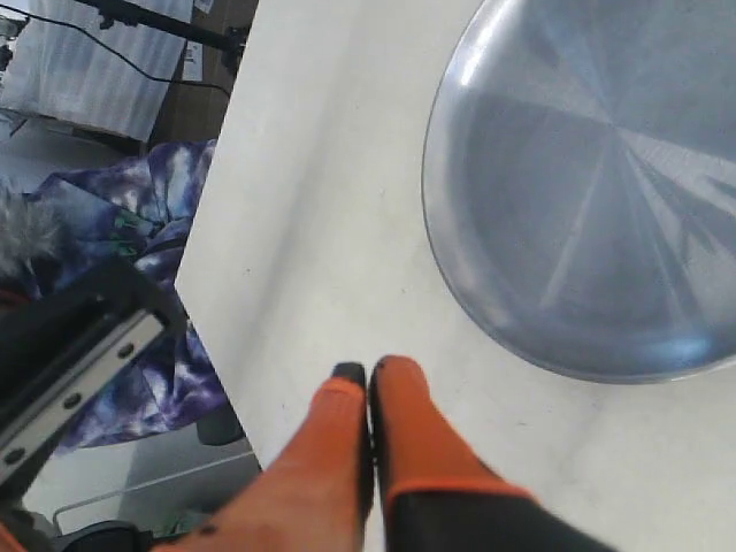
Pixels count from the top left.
camera range to the plate @ <598, 206> = 284 millimetres
the point at <665, 474> range from camera = 247 millimetres
direct distance the plate @ <598, 206>–the point at <665, 30> = 86 millimetres
the point at <719, 421>–the point at <623, 529> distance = 67 millimetres
range to the point at <106, 78> = 1935 millimetres
